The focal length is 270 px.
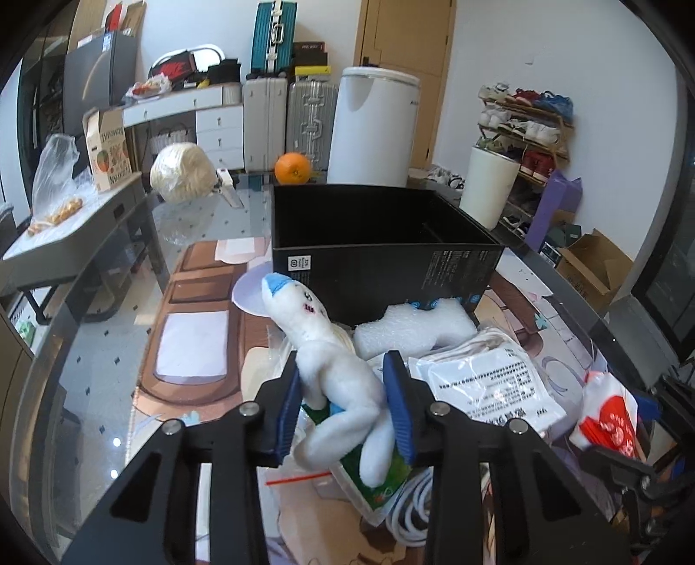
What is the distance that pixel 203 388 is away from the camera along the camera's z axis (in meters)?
0.14

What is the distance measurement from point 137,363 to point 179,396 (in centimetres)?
5.0

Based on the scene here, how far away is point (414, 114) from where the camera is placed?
0.35m

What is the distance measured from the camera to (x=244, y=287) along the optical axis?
0.22 m

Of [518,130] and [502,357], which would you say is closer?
[502,357]

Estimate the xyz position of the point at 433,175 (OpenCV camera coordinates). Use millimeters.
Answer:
(718, -928, 1970)

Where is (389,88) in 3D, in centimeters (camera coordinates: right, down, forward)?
(6.3, -29.2, 30.5)

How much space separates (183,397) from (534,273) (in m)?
0.42

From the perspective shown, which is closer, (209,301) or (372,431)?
(372,431)

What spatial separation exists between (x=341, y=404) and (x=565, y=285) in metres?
0.39

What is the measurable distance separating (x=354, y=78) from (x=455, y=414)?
42.2cm

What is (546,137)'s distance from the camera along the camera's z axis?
0.97 m

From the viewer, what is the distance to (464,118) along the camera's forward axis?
1850 mm

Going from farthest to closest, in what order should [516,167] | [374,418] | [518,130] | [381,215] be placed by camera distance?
1. [518,130]
2. [516,167]
3. [381,215]
4. [374,418]

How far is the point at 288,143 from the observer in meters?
1.64

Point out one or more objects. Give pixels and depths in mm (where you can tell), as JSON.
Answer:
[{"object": "white printed pouch", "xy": [482, 387], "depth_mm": 126}, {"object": "white plush toy", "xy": [299, 318], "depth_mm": 120}, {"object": "open black box", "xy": [382, 260], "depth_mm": 163}, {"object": "green packet", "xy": [382, 482]}, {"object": "orange", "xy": [294, 168], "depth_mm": 400}]

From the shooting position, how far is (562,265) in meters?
1.00

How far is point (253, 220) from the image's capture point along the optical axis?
1.080 feet
